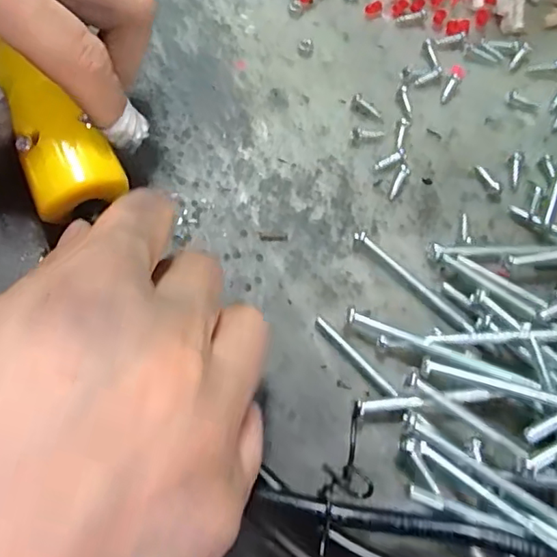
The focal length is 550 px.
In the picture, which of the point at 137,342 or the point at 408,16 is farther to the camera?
the point at 408,16

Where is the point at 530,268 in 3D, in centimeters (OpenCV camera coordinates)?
(8.8, -0.7, 22.5)

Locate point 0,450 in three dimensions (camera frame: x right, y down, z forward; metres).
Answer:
(-0.054, 0.033, 0.106)

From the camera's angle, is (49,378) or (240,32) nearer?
(49,378)

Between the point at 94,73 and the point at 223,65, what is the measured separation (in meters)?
0.088

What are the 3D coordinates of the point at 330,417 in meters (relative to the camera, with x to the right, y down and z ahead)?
(0.014, 0.041, 0.196)

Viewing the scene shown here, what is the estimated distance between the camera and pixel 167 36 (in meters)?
0.231

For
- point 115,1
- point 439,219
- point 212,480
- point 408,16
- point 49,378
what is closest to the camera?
point 49,378

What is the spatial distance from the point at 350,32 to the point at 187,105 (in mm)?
86

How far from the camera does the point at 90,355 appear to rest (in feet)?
0.373

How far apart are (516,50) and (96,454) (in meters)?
0.242

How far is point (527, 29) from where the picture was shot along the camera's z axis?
26.4 cm

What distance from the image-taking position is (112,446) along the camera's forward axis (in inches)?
4.53

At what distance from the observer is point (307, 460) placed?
19.0 cm

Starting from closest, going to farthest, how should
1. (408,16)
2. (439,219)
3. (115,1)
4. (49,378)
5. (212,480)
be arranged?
(49,378) < (212,480) < (115,1) < (439,219) < (408,16)

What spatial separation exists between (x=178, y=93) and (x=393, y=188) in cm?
9.5

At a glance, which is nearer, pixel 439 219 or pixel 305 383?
pixel 305 383

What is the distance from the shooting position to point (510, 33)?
0.851 ft

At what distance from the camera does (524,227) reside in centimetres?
22.9

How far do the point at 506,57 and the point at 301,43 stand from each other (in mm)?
90

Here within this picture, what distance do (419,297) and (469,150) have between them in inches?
2.75

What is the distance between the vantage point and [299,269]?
208 millimetres

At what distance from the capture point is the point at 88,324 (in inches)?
4.52
